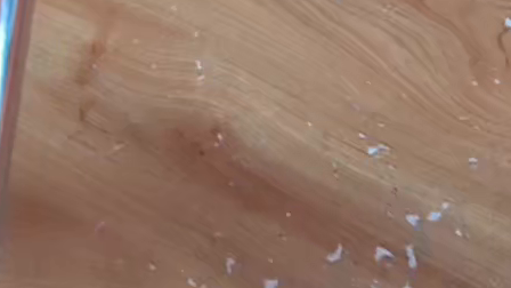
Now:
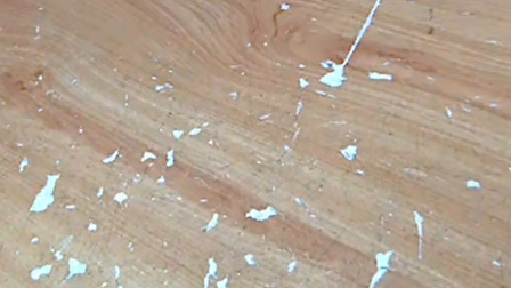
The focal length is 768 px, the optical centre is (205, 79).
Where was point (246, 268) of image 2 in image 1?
out of view
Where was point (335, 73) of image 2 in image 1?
out of view
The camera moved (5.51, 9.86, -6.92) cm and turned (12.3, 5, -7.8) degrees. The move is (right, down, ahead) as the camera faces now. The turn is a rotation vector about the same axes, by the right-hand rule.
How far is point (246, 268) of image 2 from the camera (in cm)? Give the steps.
Match in image 1: out of view, so can't triangulate
Depth ≈ 29.4 cm
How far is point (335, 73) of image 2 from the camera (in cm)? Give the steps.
Match in image 1: out of view, so can't triangulate
Depth ≈ 35.3 cm
